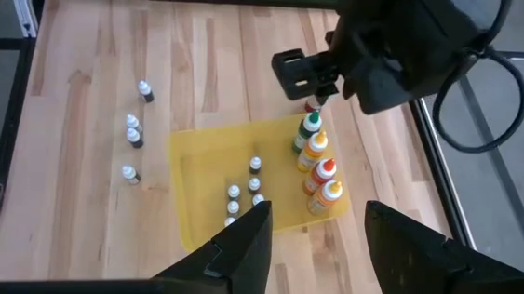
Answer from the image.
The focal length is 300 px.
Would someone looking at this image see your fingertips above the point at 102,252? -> Yes.
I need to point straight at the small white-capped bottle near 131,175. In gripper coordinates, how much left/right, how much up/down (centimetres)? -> Move 26.3 centimetres to the left and 12.1 centimetres down.
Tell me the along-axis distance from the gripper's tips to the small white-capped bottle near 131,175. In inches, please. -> Looks like 13.1 inches.
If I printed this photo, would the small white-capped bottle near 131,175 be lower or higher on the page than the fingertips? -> In the photo, the small white-capped bottle near 131,175 appears higher than the fingertips.
